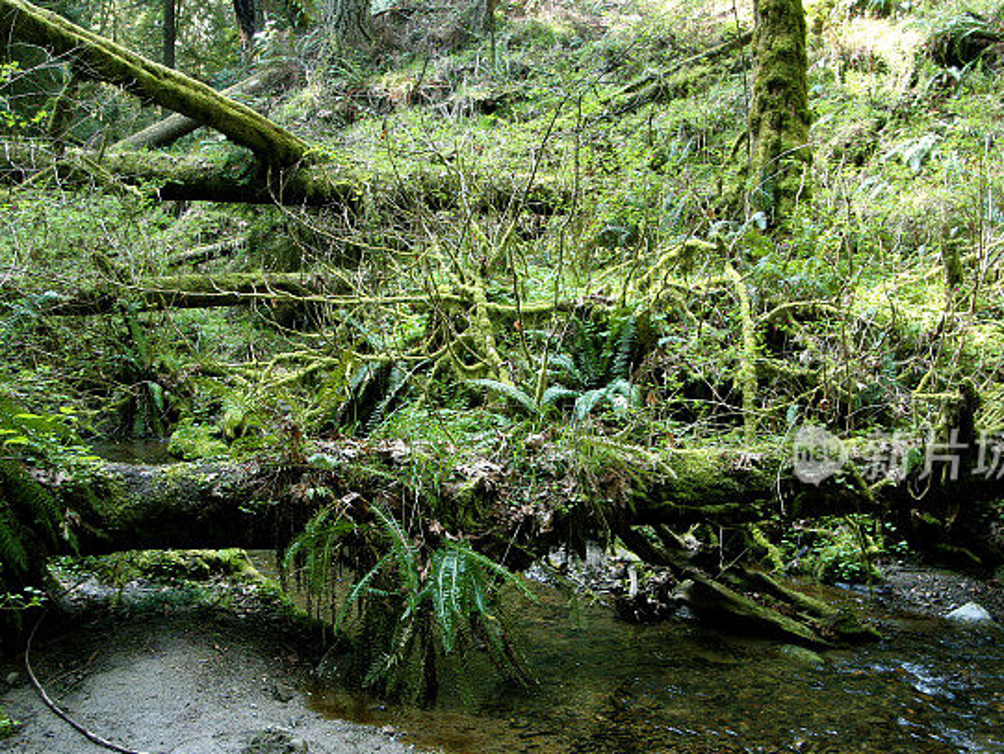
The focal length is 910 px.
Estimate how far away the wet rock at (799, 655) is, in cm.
605.1
